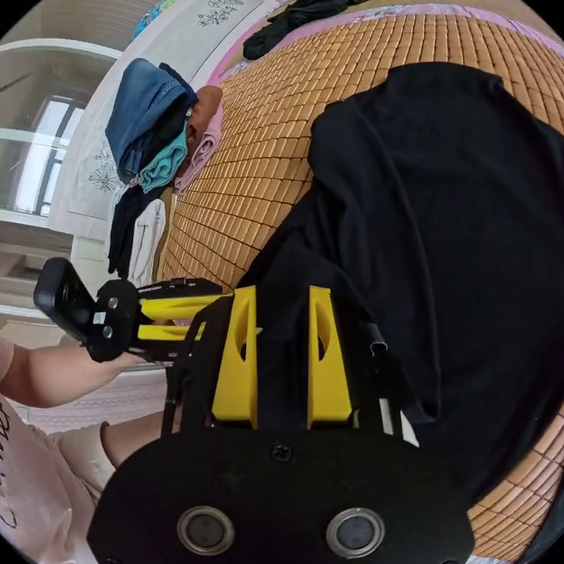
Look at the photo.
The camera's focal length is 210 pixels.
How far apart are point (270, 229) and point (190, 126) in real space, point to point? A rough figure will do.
17 inches.
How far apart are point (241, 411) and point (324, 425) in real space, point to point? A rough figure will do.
1 inch.
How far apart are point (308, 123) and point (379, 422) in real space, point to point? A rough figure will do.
16 inches.
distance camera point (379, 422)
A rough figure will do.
2 inches.
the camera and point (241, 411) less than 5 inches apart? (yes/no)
Yes.
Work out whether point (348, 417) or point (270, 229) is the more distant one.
Point (270, 229).
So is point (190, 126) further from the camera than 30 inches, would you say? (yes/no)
No.
